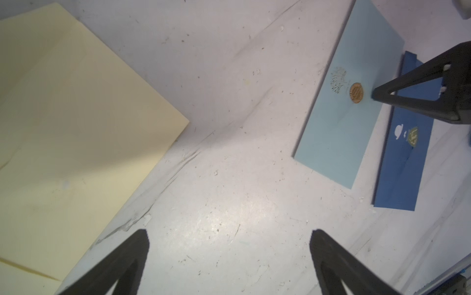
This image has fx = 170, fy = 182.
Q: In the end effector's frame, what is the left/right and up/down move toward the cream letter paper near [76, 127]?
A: You'd move 12.7 centimetres left and 3.9 centimetres up.
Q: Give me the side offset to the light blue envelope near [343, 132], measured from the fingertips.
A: About 15.1 centimetres right, I think.
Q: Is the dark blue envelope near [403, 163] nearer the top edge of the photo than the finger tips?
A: Yes.
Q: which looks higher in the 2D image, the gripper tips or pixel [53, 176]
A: Pixel [53, 176] is higher in the 2D image.
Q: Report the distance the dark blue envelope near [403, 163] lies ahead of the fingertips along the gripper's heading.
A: 15.7 centimetres along the approach axis.
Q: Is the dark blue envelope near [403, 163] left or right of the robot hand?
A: Right, no doubt.
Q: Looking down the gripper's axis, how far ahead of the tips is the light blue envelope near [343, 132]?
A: That'd be 14.4 centimetres.
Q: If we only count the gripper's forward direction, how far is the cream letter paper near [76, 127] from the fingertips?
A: Approximately 6.5 centimetres.
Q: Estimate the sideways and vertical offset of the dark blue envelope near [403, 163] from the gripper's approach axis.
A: Go 27.0 centimetres right and 5.3 centimetres down.
